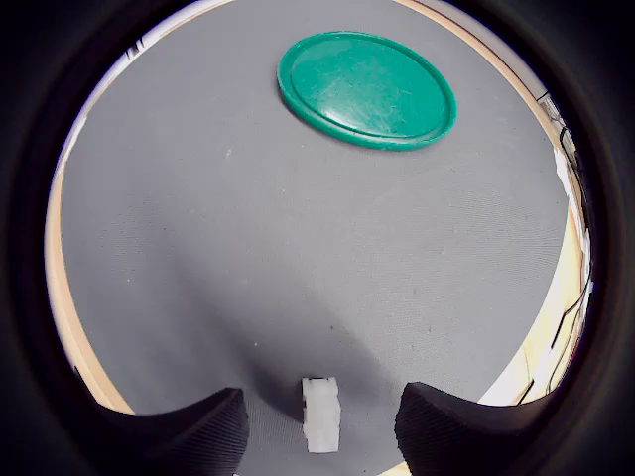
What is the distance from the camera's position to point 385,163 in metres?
0.10

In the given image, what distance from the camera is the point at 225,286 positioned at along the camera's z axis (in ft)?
0.30

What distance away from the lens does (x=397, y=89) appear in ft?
0.34

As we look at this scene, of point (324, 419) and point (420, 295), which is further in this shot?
point (420, 295)

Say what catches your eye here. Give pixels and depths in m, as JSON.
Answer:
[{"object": "terminal", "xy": [319, 413], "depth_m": 0.069}, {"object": "mat", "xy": [299, 249], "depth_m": 0.096}]

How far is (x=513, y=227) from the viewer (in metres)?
0.10

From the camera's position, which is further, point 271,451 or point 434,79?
point 434,79

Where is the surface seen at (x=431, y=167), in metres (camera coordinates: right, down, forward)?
(0.046, -0.033, 0.104)

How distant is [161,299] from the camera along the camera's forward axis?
0.09 metres

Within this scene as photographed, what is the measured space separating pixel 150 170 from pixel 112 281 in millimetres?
55

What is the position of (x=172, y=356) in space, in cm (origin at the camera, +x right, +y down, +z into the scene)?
(-6.0, 4.5, 8.7)

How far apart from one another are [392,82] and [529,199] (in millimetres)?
102

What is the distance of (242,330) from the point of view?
91 millimetres

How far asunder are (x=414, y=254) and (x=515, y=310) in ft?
0.24

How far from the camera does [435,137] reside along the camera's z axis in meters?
0.10

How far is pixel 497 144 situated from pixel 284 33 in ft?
0.46

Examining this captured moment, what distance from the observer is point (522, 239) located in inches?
4.12
